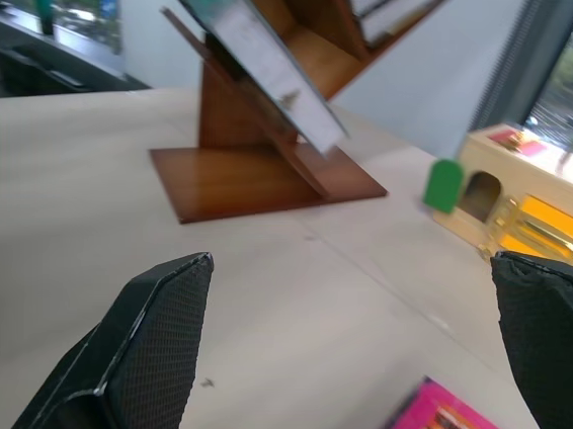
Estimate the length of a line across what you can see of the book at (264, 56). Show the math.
Actual size ≈ 4.0 cm
Opposite edges: (247, 73), (281, 41)
Apparent size = √((281 − 247)² + (73 − 41)²) = 47 px
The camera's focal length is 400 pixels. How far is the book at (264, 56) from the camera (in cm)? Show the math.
Depth = focal length × actual size / apparent size = 400 × 4.0 / 47 = 34.0 cm
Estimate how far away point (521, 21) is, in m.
0.788
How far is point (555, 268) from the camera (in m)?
0.081
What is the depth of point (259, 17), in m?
0.325
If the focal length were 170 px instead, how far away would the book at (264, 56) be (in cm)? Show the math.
Depth = focal length × actual size / apparent size = 170 × 4.0 / 47 = 14.5 cm
